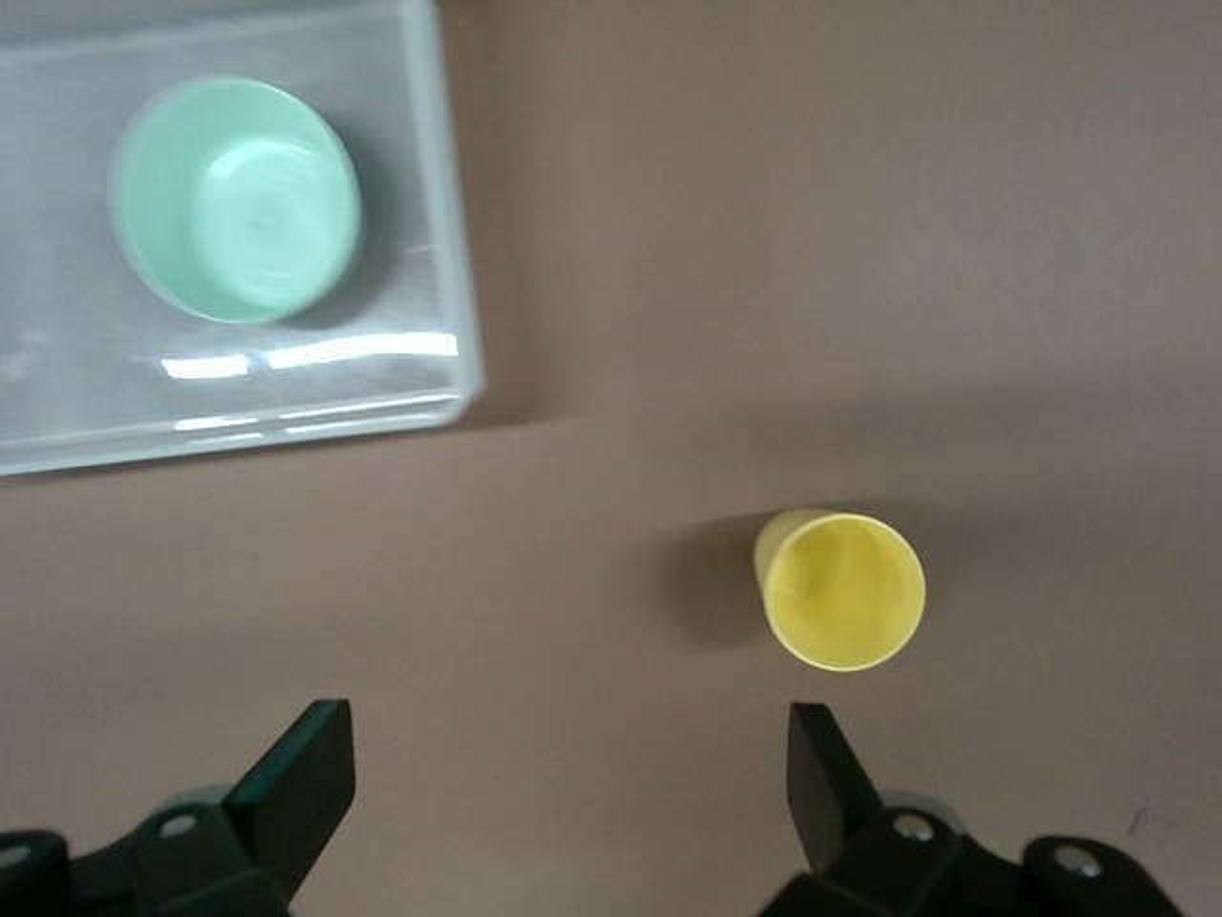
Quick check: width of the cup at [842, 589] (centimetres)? Close to 7.7 centimetres.
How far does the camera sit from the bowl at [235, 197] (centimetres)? Somewhere near 40.6 centimetres.
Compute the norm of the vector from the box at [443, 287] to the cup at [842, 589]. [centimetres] Estimated: 27.4 centimetres.
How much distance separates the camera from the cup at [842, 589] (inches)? Depth: 15.7 inches.
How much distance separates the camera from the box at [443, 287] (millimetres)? 411 millimetres, roughly.
